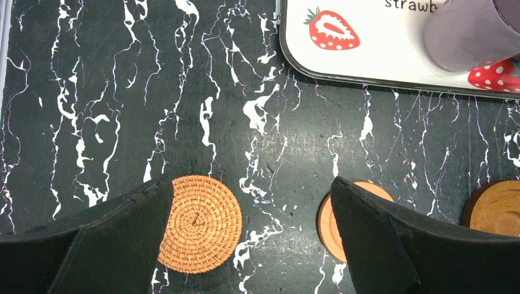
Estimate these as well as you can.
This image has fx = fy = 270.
- Quick one: fingertip distance to the mauve cup @ (471, 33)? Use centimetres. No need to be exact. Number only.
= 26
